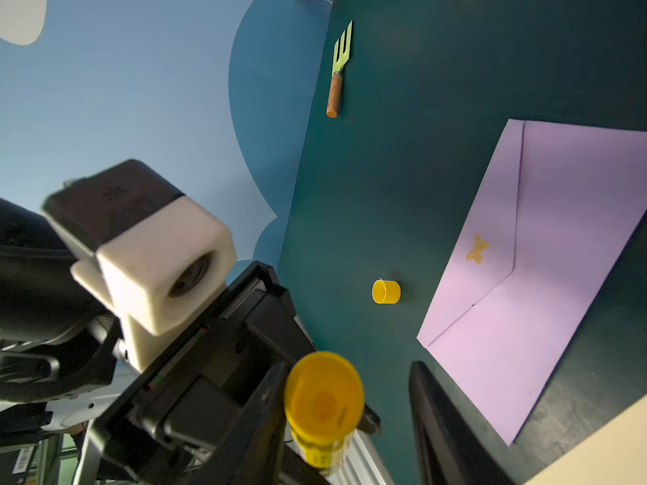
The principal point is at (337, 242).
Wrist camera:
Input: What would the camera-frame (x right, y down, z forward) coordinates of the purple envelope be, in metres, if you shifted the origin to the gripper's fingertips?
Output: [0.162, -0.082, 0.102]
